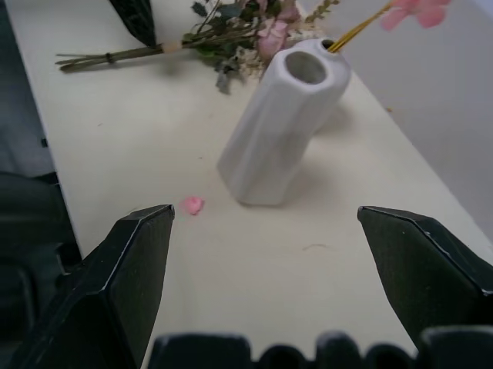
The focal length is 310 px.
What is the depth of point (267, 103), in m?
0.212
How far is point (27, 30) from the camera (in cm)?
34.4
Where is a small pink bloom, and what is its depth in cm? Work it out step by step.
Pixel: (192, 204)
Opposite edges: (183, 200), (201, 208)
Size in the image = √((201 - 183)² + (208 - 200)²) = 20 px
True size ≈ 1.8 cm
Depth = focal length · true size / size in the image = 310 · 1.8 / 20 = 27.9 cm
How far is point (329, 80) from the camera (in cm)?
19.9
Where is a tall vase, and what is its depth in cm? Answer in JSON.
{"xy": [298, 88], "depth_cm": 19.4}
